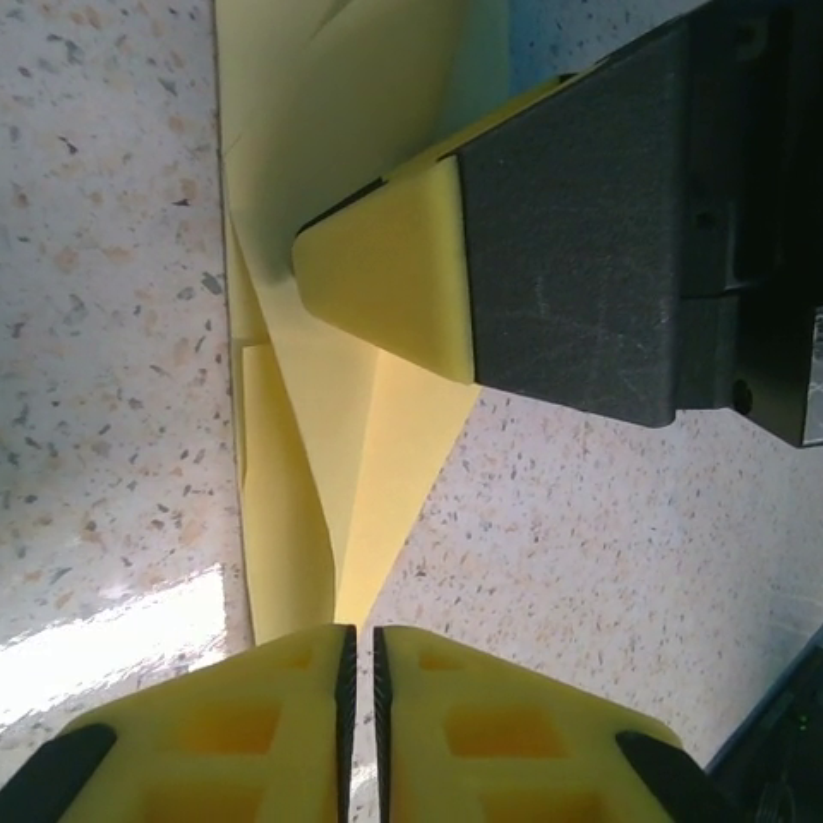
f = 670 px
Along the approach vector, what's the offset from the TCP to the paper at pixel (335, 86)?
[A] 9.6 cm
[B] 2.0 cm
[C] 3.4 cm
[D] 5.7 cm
[A]
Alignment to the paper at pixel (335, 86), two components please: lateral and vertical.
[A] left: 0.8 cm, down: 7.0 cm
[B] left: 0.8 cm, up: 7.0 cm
[B]
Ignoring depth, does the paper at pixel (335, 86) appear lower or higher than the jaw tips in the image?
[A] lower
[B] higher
[B]
